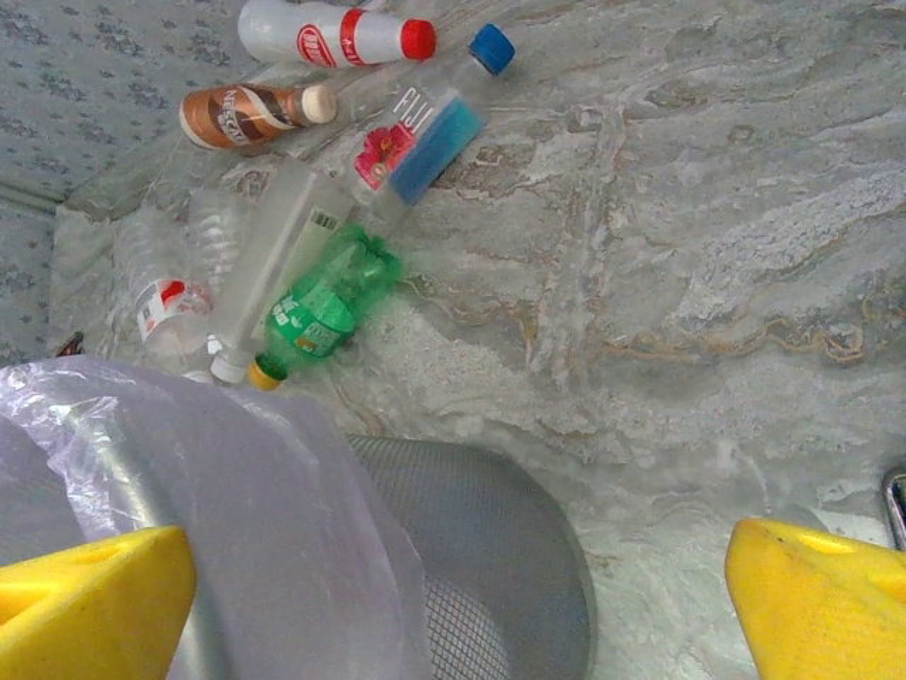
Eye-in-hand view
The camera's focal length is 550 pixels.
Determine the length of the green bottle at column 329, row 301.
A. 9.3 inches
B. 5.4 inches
B. 5.4 inches
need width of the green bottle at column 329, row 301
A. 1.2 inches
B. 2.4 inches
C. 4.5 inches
B. 2.4 inches
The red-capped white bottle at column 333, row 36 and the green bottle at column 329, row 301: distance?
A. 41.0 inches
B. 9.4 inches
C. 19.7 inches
B. 9.4 inches
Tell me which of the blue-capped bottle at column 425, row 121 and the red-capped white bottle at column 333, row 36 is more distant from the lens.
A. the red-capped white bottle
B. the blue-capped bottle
A. the red-capped white bottle
